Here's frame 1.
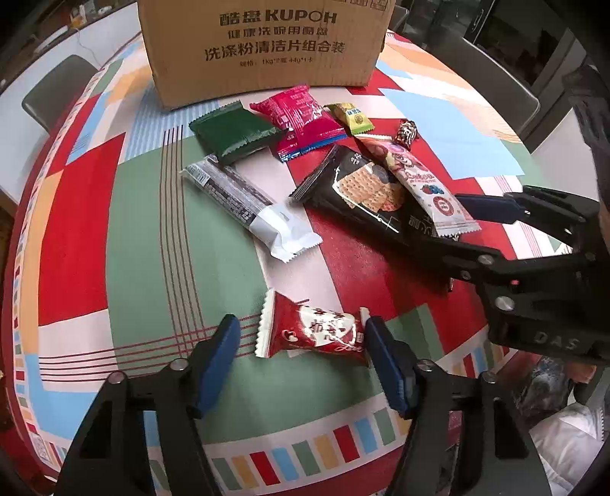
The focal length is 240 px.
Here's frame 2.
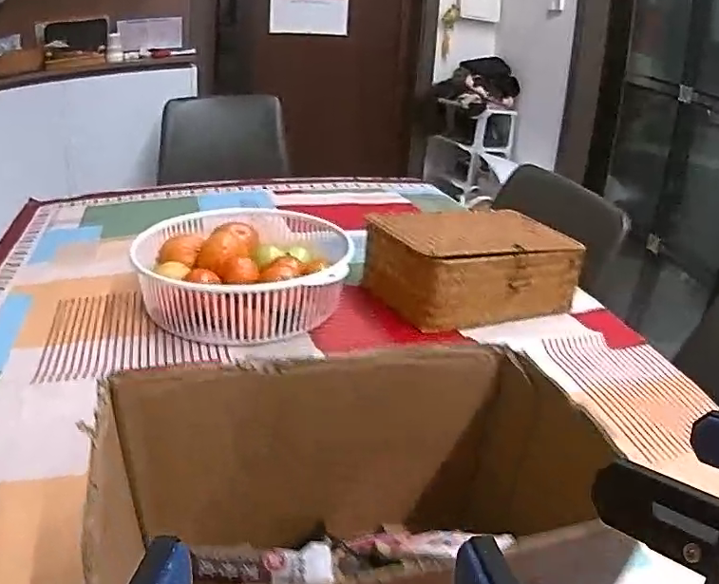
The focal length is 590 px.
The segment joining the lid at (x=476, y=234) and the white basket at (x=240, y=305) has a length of 305 mm.
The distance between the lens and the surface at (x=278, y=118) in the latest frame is 1773 mm.
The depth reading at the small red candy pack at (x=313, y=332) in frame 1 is 107 mm.
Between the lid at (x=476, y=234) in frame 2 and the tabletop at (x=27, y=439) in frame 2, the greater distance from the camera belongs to the lid.
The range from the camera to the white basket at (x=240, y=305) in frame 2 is 575 mm.
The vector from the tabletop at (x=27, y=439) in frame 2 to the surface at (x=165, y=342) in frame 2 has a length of 195 mm.
